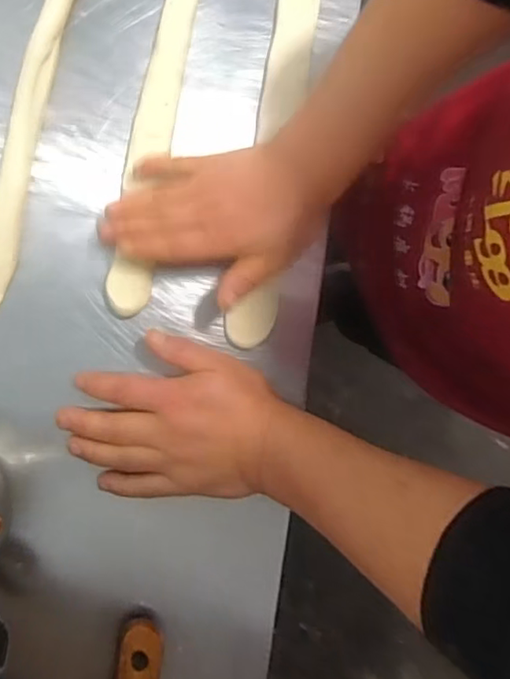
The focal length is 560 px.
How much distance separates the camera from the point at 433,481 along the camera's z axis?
14.44 inches

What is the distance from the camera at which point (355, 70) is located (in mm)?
354

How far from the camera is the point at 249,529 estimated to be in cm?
67.0

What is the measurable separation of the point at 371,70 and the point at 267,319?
0.20 metres

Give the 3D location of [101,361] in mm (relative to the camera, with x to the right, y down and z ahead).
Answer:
(-128, 12, 452)

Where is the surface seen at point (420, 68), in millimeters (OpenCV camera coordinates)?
(101, -174, 348)

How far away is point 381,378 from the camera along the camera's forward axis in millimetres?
1339

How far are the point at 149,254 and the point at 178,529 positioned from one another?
0.34 meters

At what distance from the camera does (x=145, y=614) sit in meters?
0.46

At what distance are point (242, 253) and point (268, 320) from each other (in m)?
0.07

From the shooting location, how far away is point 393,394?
1335 mm

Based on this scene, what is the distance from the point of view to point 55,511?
1.951 feet

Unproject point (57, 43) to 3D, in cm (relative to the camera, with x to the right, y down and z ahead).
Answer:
(-16.7, -25.5, 41.0)

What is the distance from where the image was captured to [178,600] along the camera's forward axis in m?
0.57

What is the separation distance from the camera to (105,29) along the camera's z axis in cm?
43.9
